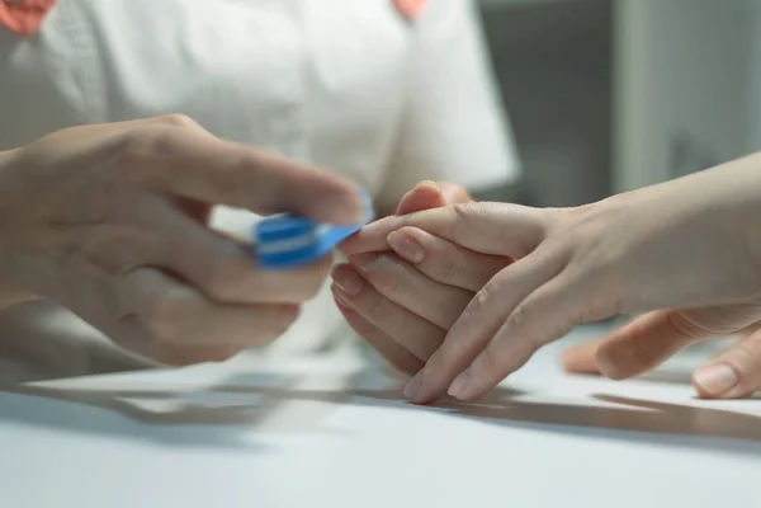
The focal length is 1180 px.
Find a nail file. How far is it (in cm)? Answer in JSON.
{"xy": [299, 239], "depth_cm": 41.1}
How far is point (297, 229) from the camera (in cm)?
40.7
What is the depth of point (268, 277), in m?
0.42
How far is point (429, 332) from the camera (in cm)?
49.9
